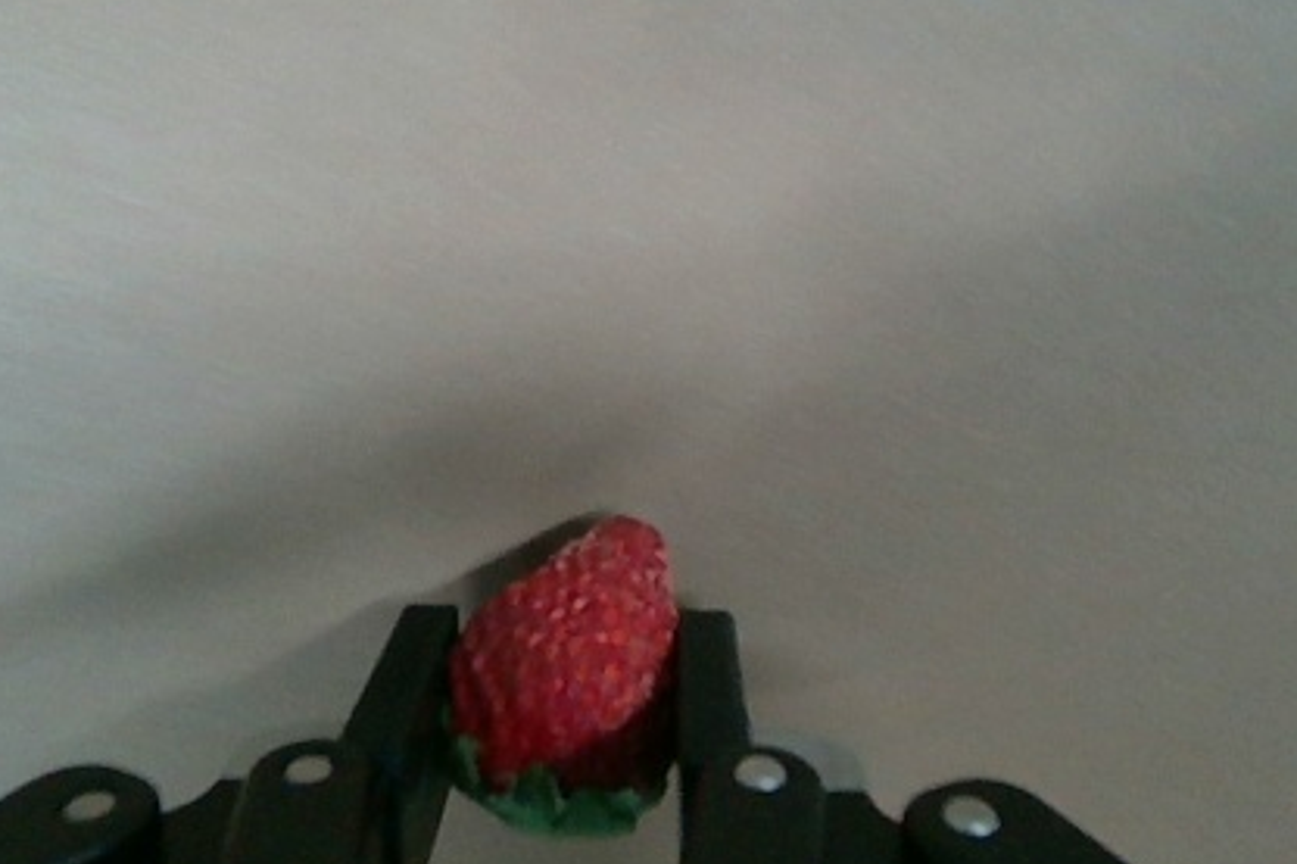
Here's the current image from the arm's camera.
How much is the width of the red strawberry at x=562, y=662 in cm? No need to be exact. Say it as you would aloud.
Answer: Three centimetres
How far off is the red strawberry at x=562, y=662 from whoever took this picture in cm? No need to be exact. Say it as you would aloud.
Answer: Fourteen centimetres
